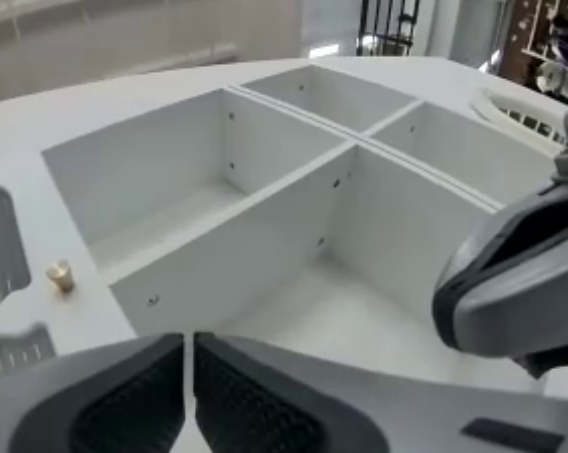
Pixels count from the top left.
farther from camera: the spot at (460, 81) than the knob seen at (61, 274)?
yes

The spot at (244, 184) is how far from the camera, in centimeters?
70.4 cm

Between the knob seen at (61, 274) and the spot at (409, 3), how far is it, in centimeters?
532.8 cm

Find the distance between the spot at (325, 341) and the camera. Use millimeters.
491 mm

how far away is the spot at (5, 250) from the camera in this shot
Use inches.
8.7 in

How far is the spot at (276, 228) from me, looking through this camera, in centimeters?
40.7 cm

